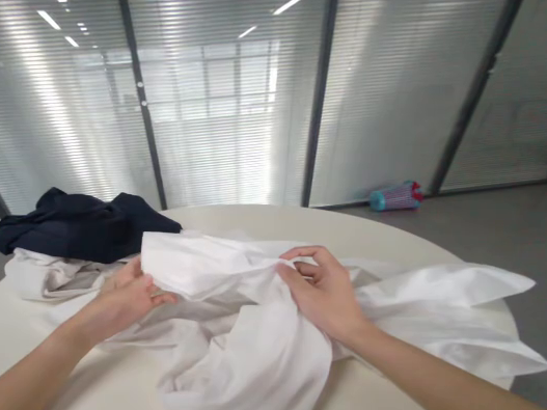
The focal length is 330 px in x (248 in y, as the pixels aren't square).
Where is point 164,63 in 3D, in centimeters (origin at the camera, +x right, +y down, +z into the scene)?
(-126.3, -206.3, 406.3)

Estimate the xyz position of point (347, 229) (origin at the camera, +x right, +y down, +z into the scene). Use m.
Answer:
(0.149, 0.073, 0.749)

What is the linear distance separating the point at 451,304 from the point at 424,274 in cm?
8.9

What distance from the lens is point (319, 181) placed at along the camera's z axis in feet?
10.180

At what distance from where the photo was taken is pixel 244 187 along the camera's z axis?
7180 millimetres

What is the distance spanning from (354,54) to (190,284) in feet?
13.207

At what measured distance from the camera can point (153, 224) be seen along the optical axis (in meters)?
0.609

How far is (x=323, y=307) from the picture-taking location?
0.320 meters

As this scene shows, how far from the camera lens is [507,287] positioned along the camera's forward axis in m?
0.439

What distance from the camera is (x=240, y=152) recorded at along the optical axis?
24.796 feet

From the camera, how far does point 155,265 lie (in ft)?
1.094

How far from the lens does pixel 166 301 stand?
0.369m

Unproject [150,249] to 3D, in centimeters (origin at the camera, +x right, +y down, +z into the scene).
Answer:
(-13.4, 6.3, 34.2)

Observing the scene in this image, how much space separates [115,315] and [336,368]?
25.0cm

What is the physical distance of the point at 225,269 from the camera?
1.141ft

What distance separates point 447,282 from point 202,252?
32.2 cm
